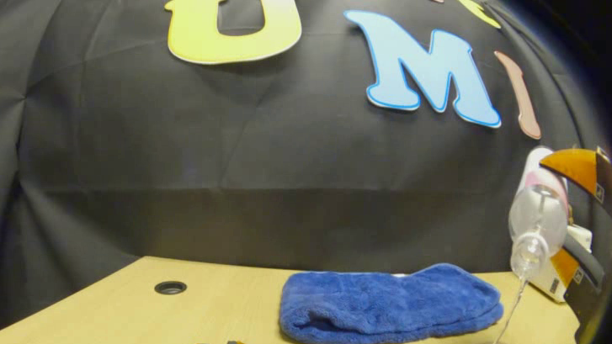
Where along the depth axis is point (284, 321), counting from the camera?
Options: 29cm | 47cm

29cm

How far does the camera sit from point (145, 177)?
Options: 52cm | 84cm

52cm

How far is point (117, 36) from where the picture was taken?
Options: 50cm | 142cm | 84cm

50cm

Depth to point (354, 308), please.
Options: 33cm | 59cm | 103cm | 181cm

33cm

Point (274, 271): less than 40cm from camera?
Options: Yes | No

No

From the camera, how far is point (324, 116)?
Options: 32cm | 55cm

55cm

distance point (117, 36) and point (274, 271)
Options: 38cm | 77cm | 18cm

77cm

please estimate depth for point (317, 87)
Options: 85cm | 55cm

55cm

